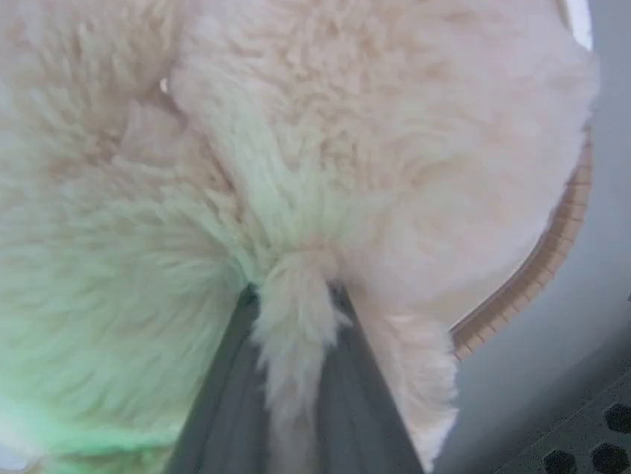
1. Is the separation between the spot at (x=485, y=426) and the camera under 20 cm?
No
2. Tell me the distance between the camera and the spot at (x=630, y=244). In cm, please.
32.7 cm
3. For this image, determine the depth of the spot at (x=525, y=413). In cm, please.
34.8 cm
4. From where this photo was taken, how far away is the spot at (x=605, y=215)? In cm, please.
32.0 cm
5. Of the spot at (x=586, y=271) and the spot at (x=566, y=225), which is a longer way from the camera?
The spot at (x=586, y=271)
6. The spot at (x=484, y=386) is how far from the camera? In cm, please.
34.1 cm
